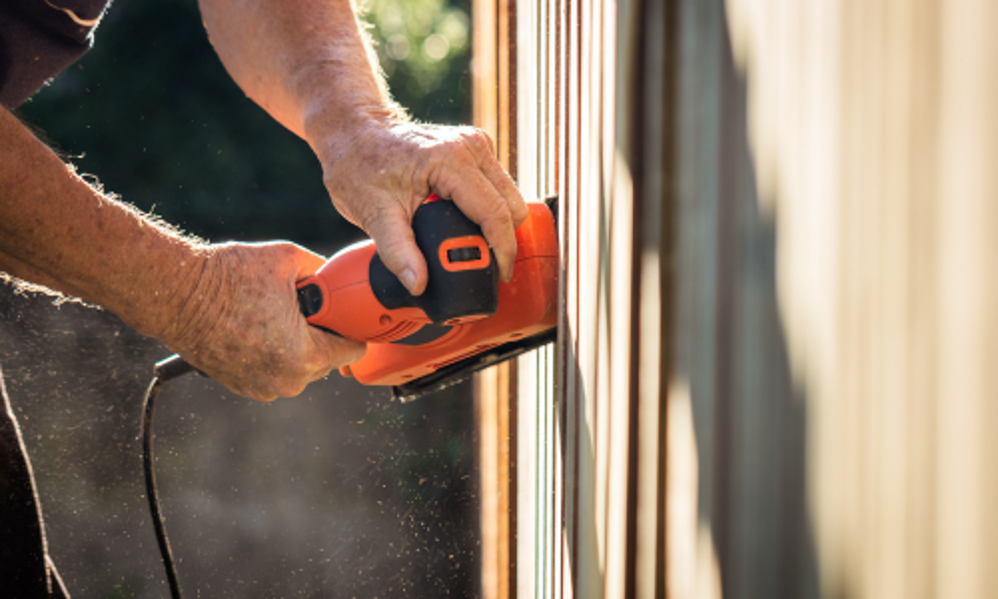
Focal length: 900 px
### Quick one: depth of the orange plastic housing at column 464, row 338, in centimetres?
52.7 centimetres

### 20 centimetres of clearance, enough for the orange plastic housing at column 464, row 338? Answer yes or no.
yes

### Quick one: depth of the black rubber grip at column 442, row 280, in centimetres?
45.9 centimetres

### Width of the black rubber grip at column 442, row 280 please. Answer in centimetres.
5.8 centimetres

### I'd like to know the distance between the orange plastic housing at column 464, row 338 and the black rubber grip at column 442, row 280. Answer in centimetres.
7.6 centimetres

